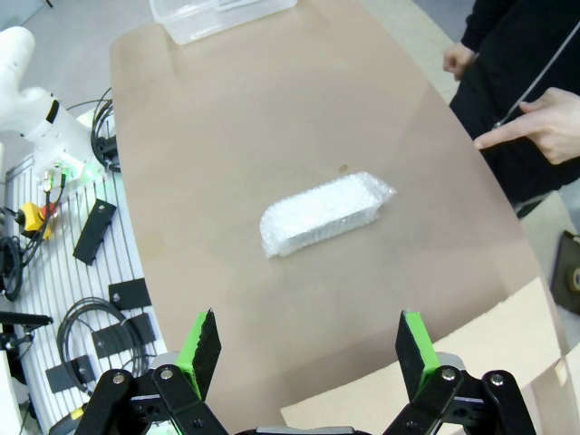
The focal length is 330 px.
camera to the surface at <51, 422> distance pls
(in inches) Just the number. 21.1
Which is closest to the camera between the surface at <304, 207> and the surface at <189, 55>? surface at <304, 207>
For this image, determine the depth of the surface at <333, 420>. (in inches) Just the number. 11.7
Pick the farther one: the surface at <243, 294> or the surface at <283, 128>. surface at <283, 128>
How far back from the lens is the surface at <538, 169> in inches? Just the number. 20.5
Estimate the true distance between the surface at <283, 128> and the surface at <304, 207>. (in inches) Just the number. 7.5
